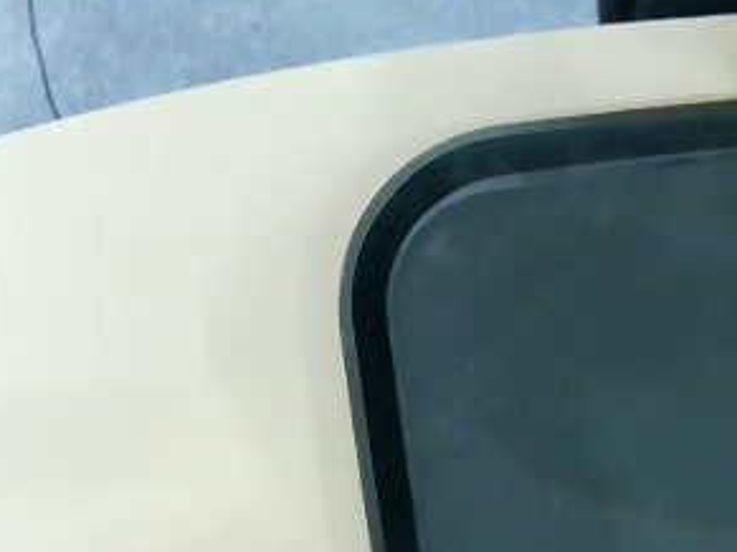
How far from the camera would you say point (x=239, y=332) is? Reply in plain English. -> Around 31.0 centimetres.
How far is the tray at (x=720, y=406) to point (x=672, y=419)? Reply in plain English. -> My estimate is 1.7 centimetres.
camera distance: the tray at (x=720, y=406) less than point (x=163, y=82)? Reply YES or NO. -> YES
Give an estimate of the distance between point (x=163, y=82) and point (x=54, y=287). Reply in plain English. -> The distance is about 102.6 centimetres.
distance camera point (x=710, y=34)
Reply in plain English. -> I'd estimate 31.5 centimetres.
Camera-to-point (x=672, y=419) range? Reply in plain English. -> About 28.3 centimetres.
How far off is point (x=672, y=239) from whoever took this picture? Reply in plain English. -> The depth is 29.6 centimetres.
